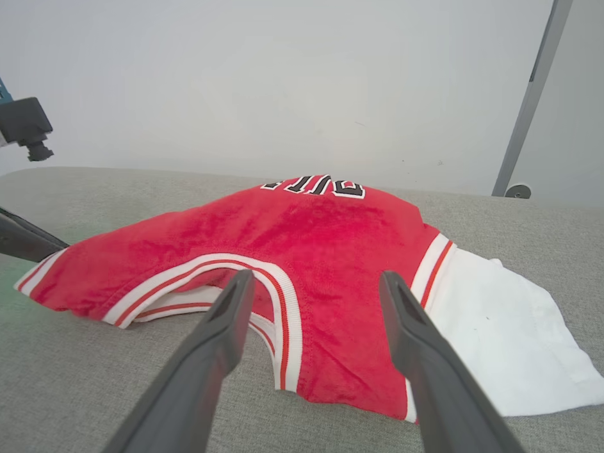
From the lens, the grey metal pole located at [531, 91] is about 47.2 cm away.
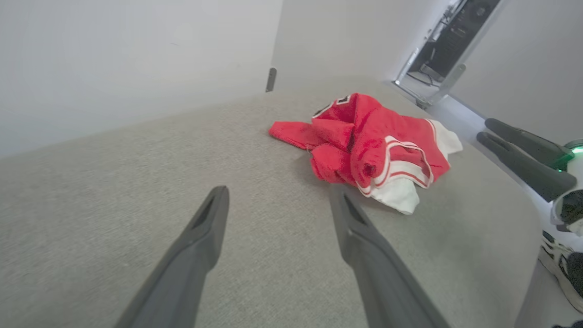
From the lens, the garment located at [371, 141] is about 30.0 cm away.
